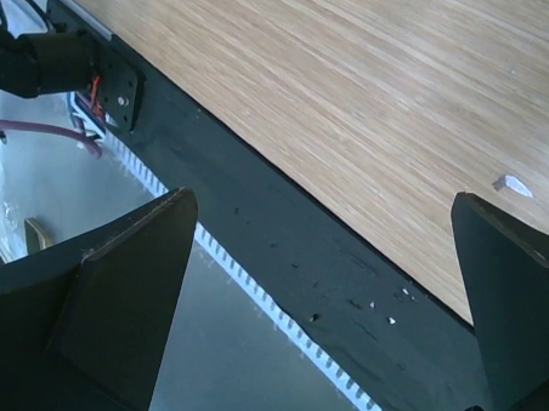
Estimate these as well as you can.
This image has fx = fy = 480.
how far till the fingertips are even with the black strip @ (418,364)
0.6 centimeters.
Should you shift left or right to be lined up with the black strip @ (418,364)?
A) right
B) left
A
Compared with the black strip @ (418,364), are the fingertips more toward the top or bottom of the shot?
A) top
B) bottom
A
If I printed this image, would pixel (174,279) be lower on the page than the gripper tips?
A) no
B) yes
B
